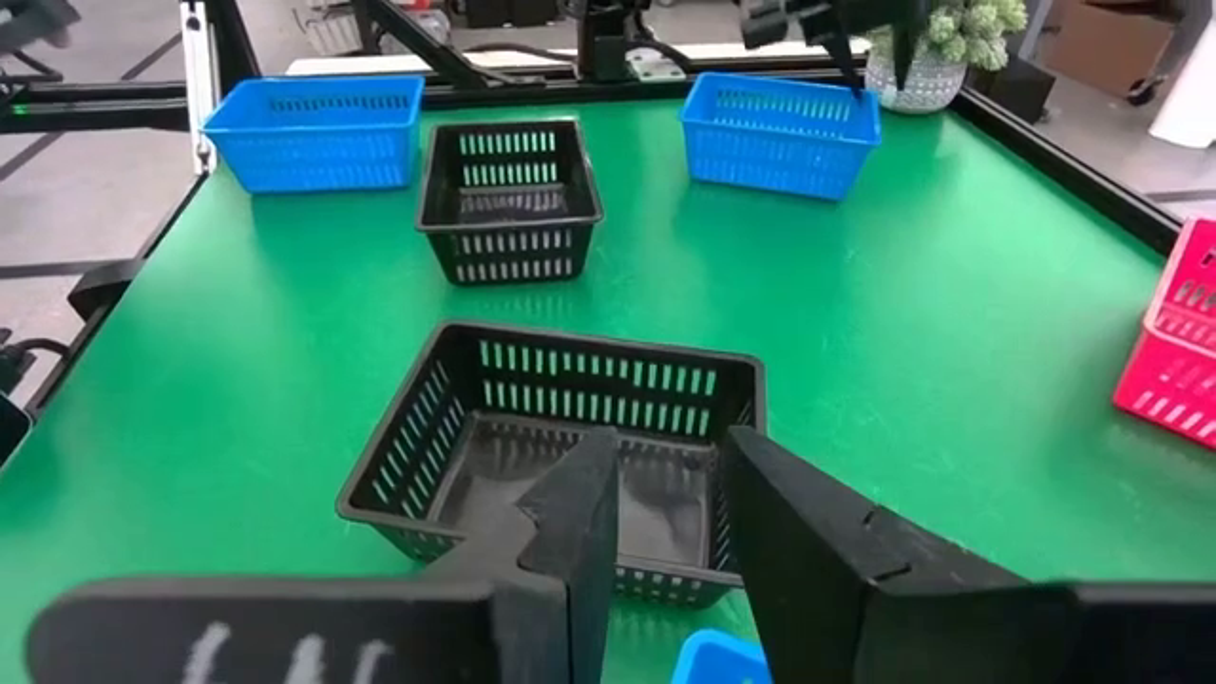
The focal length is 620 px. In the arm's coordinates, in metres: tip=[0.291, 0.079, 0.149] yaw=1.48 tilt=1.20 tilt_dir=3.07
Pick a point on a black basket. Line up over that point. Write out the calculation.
Black basket: at (513, 181)
Going straight down, the gripper lands: below the image
Gap right in the image ~ -0.095 m
Gap up in the image ~ 0.381 m
Image right, in the arm's axes = (cos(yaw), sin(yaw)) = (cos(1.48), sin(1.48)) = (0.091, 0.996)
Image up, in the arm's axes = (-sin(yaw), cos(yaw)) = (-0.996, 0.091)
Move = gap right * image right + gap up * image up = -0.095 * (0.091, 0.996) + 0.381 * (-0.996, 0.091) = (-0.388, -0.060) m
Target = tip + move = (0.291, 0.079) + (-0.388, -0.060) = (-0.097, 0.019) m
Length of the move = sqrt((-0.388)**2 + (-0.060)**2) = 0.393 m
Lined up before the move (within 0.02 m)? 0.393 >= 0.02, so no
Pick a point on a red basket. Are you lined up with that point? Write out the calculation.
Red basket: at (1167, 382)
Going straight down, the gripper lands: below the image
Gap right in the image ~ 0.258 m
Gap up in the image ~ 0.145 m
Image right, in the arm's axes = (cos(yaw), sin(yaw)) = (cos(1.48), sin(1.48)) = (0.091, 0.996)
Image up, in the arm's axes = (-sin(yaw), cos(yaw)) = (-0.996, 0.091)
Move = gap right * image right + gap up * image up = 0.258 * (0.091, 0.996) + 0.145 * (-0.996, 0.091) = (-0.121, 0.270) m
Target = tip + move = (0.291, 0.079) + (-0.121, 0.270) = (0.170, 0.349) m
Length of the move = sqrt((-0.121)**2 + 0.270**2) = 0.296 m
Lined up (within 0.02 m)? 0.296 >= 0.02, so no
